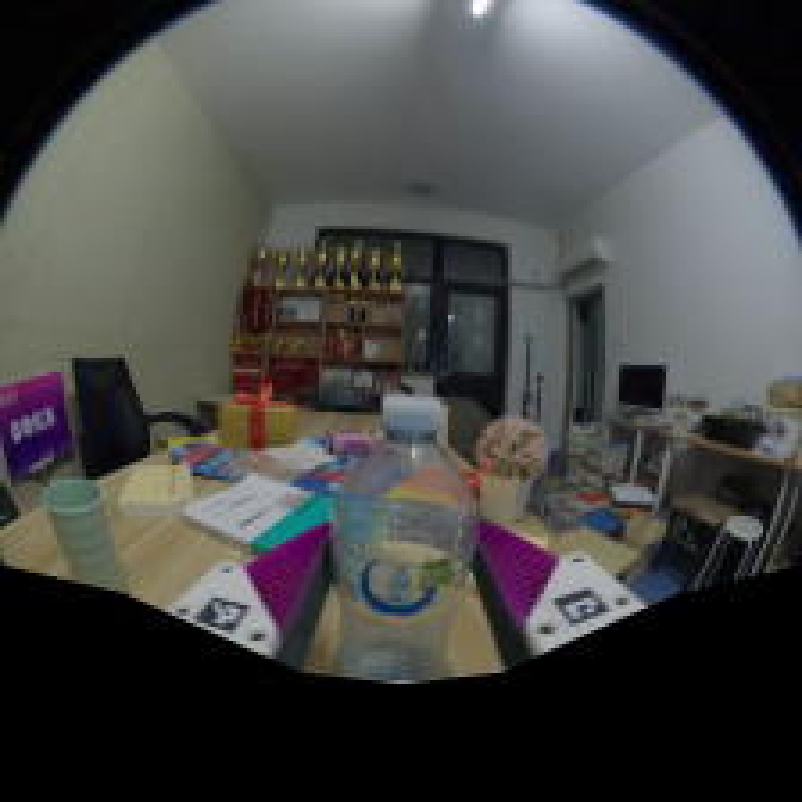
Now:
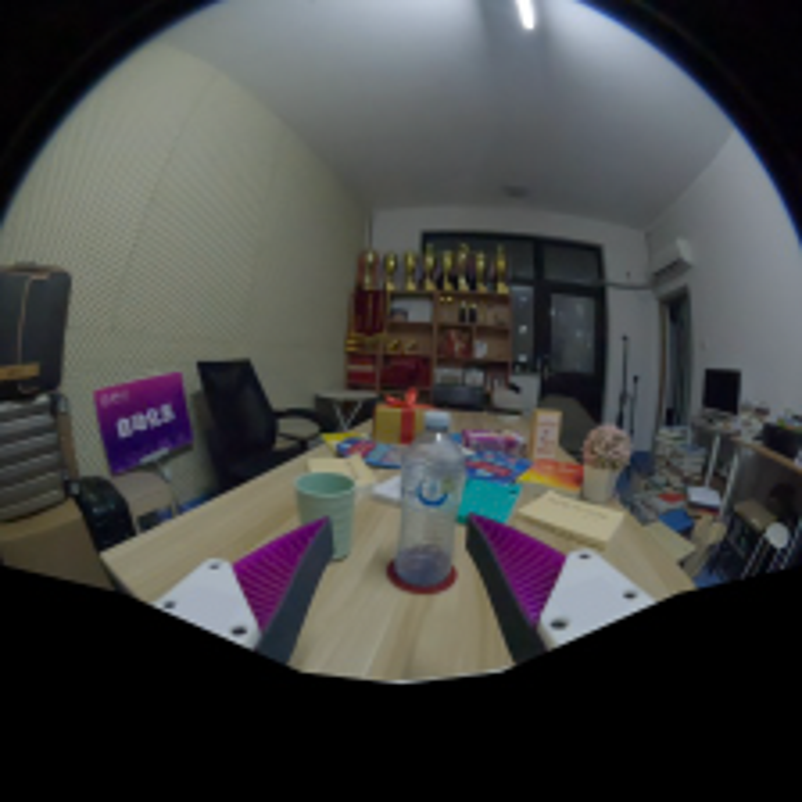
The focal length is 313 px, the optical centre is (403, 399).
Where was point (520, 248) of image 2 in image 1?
[419, 246]
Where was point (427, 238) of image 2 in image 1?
[323, 234]
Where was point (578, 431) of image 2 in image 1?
[474, 431]
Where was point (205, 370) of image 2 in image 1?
[79, 369]
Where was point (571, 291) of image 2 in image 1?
[470, 291]
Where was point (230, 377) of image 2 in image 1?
[105, 378]
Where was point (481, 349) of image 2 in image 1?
[371, 349]
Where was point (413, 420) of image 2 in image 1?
[263, 421]
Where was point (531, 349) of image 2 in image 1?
[426, 349]
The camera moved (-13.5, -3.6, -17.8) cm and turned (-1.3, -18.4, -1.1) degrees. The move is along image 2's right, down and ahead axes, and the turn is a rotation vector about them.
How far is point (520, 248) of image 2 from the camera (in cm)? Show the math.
Match in image 1: (419, 246)
Lens distortion: too large to triangulate
Depth ≈ 329.3 cm
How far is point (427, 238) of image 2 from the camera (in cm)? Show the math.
Match in image 1: (323, 234)
Lens distortion: too large to triangulate
Depth ≈ 348.3 cm
